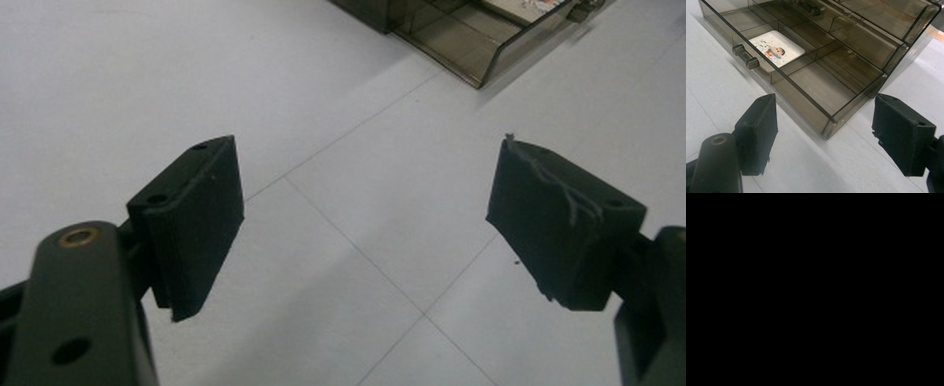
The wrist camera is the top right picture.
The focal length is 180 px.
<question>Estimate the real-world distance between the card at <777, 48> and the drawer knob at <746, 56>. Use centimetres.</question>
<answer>Just about 4.4 centimeters.</answer>
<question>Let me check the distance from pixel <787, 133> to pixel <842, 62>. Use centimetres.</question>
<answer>It comes to 12.3 centimeters.</answer>
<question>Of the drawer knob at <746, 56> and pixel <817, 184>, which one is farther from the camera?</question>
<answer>the drawer knob at <746, 56></answer>
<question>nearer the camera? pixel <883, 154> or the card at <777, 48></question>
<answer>I'd say pixel <883, 154>.</answer>
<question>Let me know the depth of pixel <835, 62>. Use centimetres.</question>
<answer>About 22.5 centimeters.</answer>
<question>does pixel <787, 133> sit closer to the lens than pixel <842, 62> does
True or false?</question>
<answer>true</answer>
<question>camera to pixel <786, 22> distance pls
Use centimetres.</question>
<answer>Estimated at 25.9 centimeters.</answer>
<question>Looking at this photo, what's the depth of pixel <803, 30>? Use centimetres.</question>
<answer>Estimated at 25.2 centimeters.</answer>
